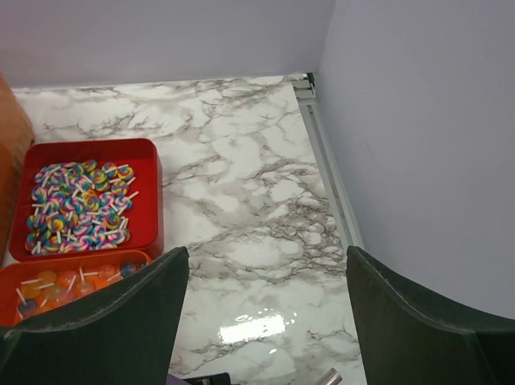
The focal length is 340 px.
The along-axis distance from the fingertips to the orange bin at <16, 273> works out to 13.9 centimeters.
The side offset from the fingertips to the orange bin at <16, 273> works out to 33.5 centimeters to the left.
